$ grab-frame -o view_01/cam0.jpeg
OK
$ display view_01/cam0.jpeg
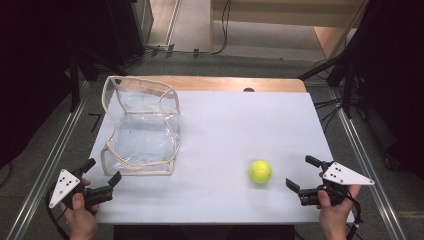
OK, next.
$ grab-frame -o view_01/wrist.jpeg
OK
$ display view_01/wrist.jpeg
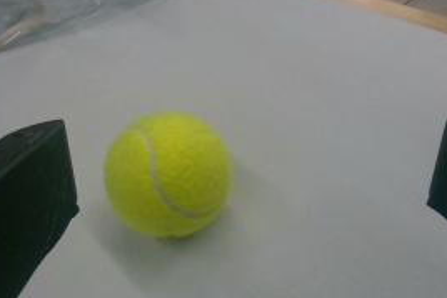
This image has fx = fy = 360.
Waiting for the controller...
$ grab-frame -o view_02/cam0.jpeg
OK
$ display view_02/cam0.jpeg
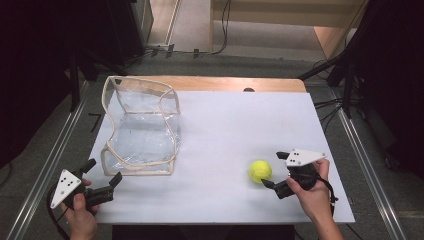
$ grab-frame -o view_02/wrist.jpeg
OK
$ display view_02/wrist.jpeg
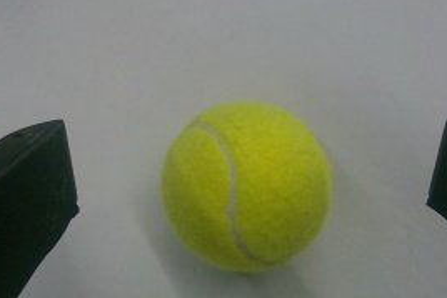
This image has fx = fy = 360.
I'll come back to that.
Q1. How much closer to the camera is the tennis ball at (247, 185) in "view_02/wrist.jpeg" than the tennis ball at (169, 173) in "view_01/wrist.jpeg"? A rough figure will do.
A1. 5 centimeters

